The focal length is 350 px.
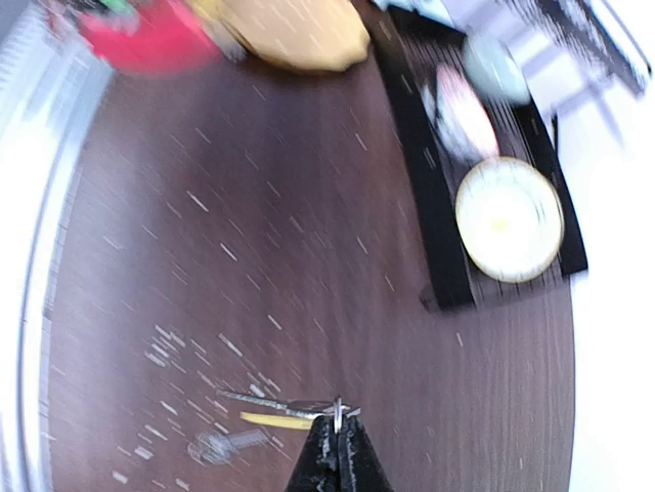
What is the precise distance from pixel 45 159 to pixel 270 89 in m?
0.24

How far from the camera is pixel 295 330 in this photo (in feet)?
0.97

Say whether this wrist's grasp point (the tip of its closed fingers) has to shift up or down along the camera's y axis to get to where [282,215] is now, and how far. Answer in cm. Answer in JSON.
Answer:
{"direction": "up", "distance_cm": 8.0}

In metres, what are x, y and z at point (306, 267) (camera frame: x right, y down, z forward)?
(-0.023, 0.022, 0.315)

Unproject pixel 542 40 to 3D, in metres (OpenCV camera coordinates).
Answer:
(0.440, -0.422, 0.548)

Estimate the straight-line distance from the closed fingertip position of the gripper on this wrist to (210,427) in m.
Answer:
0.21

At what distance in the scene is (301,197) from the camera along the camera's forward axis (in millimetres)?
331

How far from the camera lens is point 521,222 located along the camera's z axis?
1.218 ft

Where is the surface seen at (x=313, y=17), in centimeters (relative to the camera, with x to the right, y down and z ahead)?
(-2.5, -29.9, 39.6)

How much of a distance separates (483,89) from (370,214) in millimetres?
275

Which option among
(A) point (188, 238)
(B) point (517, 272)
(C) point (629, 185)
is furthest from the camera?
(C) point (629, 185)

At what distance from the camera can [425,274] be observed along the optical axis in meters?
0.37

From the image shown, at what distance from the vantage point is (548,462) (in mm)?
384

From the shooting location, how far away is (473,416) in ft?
1.14

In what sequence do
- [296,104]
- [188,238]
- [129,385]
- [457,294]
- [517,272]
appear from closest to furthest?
[129,385] → [188,238] → [457,294] → [517,272] → [296,104]

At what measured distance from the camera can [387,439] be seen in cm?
30.1

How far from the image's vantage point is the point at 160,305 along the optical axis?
0.835 feet

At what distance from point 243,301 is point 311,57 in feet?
0.94

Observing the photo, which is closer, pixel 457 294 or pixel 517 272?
pixel 457 294

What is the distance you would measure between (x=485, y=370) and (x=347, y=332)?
19.3 cm

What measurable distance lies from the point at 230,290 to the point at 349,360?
0.409 ft

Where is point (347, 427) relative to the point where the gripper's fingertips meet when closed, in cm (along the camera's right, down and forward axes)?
(0.2, -0.7, -1.1)

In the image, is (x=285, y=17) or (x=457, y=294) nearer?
(x=457, y=294)

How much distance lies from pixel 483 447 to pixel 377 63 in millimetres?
505

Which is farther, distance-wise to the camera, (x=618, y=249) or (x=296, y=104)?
(x=618, y=249)

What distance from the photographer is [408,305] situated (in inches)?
13.77

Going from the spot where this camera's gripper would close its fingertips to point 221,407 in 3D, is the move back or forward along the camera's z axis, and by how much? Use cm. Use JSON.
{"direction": "forward", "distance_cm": 16.0}
